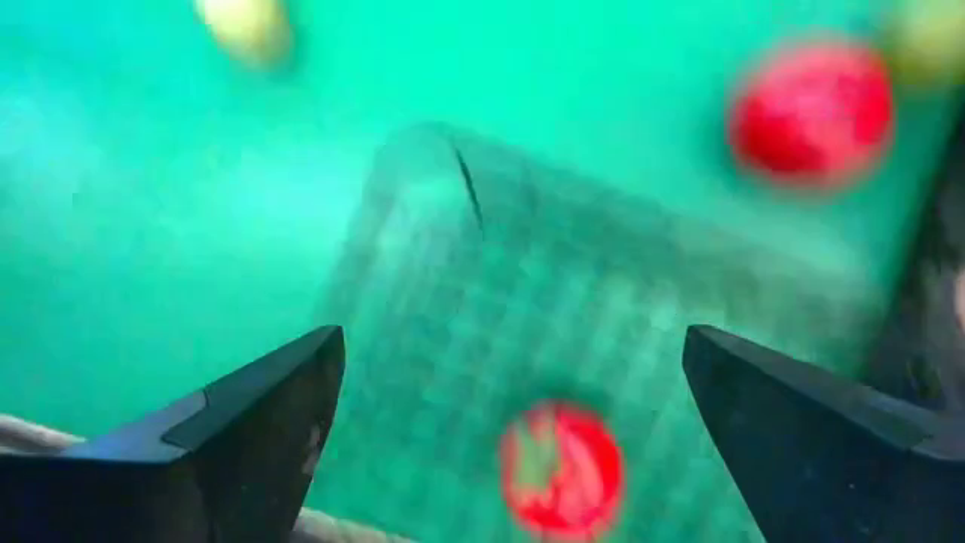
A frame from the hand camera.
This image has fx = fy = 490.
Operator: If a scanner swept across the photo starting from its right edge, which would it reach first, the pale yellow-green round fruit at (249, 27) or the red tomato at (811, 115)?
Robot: the red tomato
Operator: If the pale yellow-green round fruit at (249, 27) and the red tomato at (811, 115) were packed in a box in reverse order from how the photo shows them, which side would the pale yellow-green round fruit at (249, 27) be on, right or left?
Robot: right
